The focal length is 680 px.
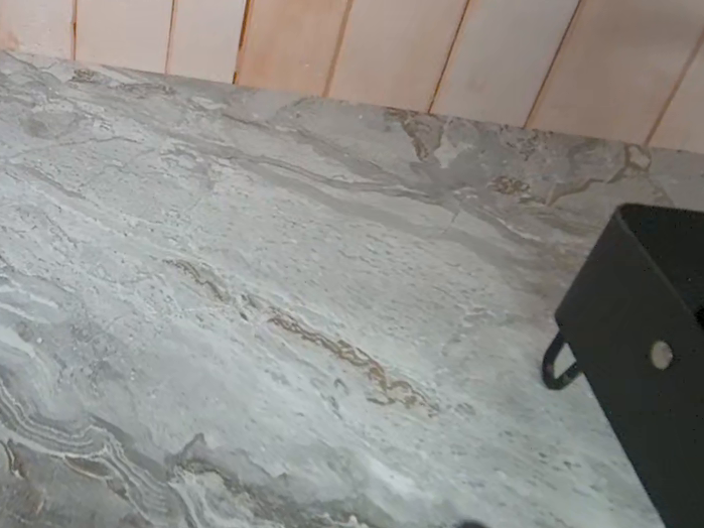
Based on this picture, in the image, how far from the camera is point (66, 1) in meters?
0.428

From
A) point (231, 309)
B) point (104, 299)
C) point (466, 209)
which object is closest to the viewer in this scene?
point (104, 299)

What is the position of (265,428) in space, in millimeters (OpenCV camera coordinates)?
(-34, 57, 263)

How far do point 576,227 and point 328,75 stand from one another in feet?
0.574

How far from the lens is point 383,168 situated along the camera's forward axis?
1.372ft

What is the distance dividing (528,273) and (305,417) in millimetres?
155

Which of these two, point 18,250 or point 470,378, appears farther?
point 470,378

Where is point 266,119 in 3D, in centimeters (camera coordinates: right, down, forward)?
(-5.3, -8.3, 42.7)

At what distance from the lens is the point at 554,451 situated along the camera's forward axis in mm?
304

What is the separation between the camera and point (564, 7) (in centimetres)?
48.8

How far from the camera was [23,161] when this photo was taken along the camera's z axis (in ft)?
1.082

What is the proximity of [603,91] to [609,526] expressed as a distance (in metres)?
0.314

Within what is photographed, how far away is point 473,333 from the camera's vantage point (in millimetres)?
338

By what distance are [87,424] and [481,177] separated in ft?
0.919

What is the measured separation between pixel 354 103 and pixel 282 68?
0.057m

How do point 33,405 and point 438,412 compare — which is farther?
point 438,412

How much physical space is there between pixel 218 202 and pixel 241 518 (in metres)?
0.163

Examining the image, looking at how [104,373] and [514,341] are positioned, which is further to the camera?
[514,341]

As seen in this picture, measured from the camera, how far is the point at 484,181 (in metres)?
0.436

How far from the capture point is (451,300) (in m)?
0.351

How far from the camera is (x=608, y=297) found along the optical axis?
0.296 metres

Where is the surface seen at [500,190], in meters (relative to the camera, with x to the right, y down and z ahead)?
(0.075, -0.040, 0.433)

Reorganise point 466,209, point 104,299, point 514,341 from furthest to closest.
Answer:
point 466,209, point 514,341, point 104,299
